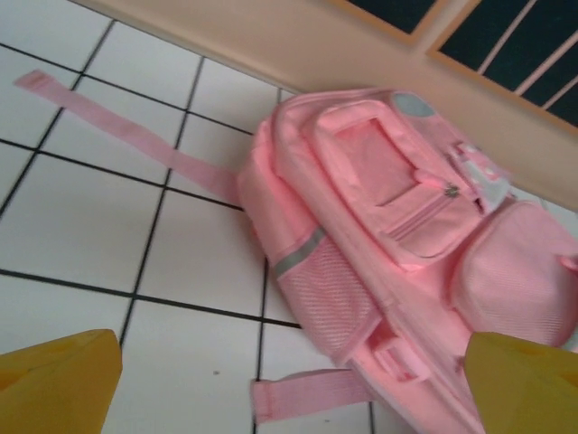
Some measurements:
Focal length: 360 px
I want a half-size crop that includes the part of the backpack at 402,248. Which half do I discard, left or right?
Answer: Left
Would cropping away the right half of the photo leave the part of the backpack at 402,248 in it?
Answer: No
